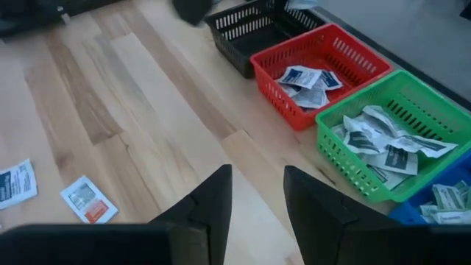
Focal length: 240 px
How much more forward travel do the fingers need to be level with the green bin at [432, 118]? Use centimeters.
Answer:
about 18.3 centimeters
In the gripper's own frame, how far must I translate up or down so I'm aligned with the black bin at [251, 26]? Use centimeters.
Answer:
8.2 centimeters up
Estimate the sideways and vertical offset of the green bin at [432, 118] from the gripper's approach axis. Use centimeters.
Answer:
23.0 centimeters to the right, 2.9 centimeters down
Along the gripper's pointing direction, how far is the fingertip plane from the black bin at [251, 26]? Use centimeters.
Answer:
about 35.3 centimeters
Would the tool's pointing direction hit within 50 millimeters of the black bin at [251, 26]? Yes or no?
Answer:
no
